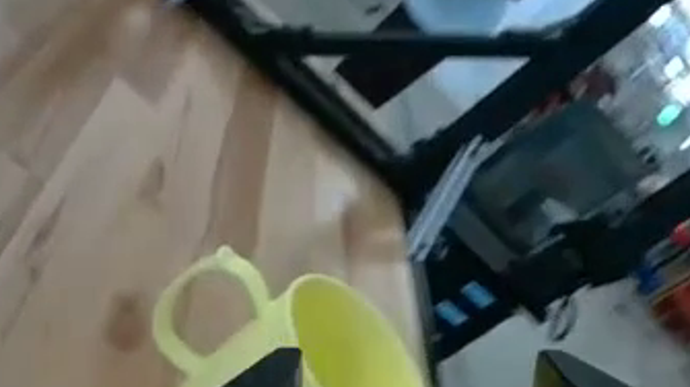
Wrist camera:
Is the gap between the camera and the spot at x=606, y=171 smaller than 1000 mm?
No
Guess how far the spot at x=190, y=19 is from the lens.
629 mm
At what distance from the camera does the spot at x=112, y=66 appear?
472 mm
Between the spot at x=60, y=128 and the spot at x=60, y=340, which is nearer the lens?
The spot at x=60, y=340
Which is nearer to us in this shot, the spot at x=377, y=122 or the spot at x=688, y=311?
The spot at x=377, y=122
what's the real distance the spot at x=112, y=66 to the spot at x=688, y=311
3800 mm
